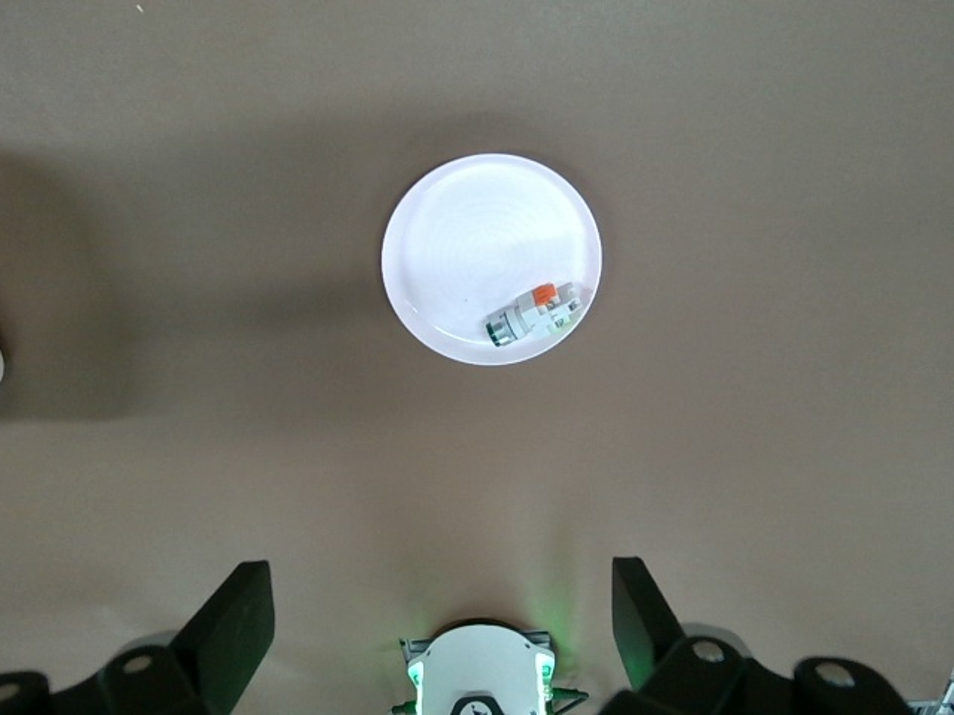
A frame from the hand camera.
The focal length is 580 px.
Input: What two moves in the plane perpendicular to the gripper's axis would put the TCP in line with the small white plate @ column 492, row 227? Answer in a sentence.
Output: Move 25 mm right and 134 mm up.
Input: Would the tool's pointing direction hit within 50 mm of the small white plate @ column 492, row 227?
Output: No
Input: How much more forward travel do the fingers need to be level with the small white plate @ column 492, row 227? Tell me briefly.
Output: Estimated 344 mm.
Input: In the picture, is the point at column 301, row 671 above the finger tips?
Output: No.
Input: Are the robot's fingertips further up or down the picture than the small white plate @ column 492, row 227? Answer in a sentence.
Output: The robot's fingertips are further down in the picture.
